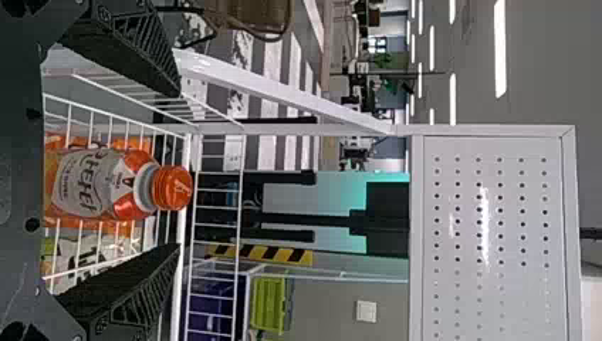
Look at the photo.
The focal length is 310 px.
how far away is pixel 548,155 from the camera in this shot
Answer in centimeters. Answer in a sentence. The distance between the lens and pixel 548,155 is 37.9 centimeters.
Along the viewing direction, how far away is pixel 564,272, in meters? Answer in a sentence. Along the camera's viewing axis, pixel 564,272 is 0.368 meters out.
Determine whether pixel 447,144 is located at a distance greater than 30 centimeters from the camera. Yes
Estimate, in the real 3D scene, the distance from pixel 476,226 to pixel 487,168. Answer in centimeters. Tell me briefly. Straight-line distance, pixel 476,226 to pixel 487,168: 7.6 centimeters.
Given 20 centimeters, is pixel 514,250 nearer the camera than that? No
